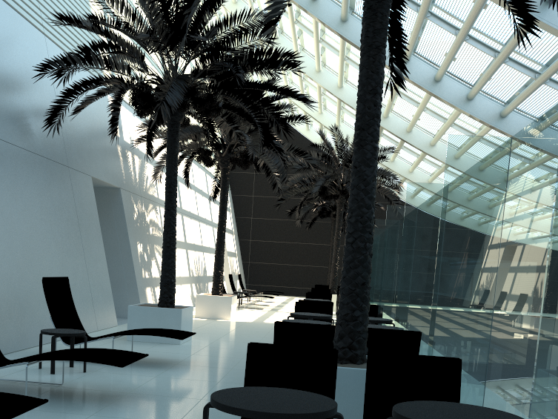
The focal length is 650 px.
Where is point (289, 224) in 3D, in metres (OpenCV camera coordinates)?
(0.57, 0.85, 36.74)

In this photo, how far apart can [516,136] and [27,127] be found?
8.73 m

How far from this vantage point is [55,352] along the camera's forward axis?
265 inches

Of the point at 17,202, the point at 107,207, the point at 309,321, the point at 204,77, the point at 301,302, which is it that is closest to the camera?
the point at 309,321

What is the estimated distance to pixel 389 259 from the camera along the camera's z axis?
11185 mm

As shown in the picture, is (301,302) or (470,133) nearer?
(301,302)

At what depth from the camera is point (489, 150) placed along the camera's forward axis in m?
5.60

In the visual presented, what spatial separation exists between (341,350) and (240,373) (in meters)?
3.05

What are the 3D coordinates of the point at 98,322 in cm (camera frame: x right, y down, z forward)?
(-367, 225, 1286)

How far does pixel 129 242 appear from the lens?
16088mm

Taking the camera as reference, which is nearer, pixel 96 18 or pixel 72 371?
pixel 72 371

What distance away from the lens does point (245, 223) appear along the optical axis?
36.9 meters

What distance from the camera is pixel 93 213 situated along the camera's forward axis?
1393 centimetres

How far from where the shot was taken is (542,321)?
2.70 m

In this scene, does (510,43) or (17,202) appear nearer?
(17,202)

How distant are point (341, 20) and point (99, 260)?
918 centimetres

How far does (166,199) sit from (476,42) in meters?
7.59

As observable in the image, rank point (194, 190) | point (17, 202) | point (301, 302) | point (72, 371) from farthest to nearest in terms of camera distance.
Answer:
1. point (194, 190)
2. point (301, 302)
3. point (17, 202)
4. point (72, 371)

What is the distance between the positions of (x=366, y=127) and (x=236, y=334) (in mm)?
8562

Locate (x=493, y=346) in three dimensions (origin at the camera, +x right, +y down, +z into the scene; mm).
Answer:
(1775, 1120, 5298)

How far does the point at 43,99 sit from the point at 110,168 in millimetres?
3404

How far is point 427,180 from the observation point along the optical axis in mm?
29794

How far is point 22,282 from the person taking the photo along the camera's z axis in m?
9.98
